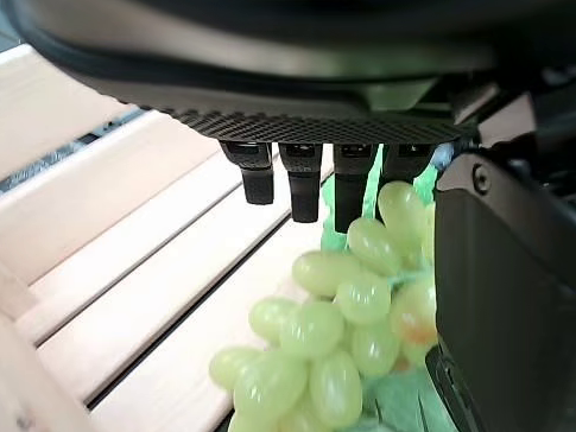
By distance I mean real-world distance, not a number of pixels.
Tell me the distance between point (388,266) and point (305,259). about 4.2 cm
Straight-line distance, point (73,317) to point (134,177)? about 11.7 cm
Find the distance between point (422,274) and the camera. about 13.9 cm
Based on this photo, what's the distance between point (436,430) and point (422,274)? about 5.8 cm
Pick the nearer of point (305,259) and point (400,336). point (400,336)
Quick one: point (388,266) or point (134,177), which is farther out from the camera? point (134,177)
Work out how far point (73,317) is from the camera's viewpoint. about 22.5 cm
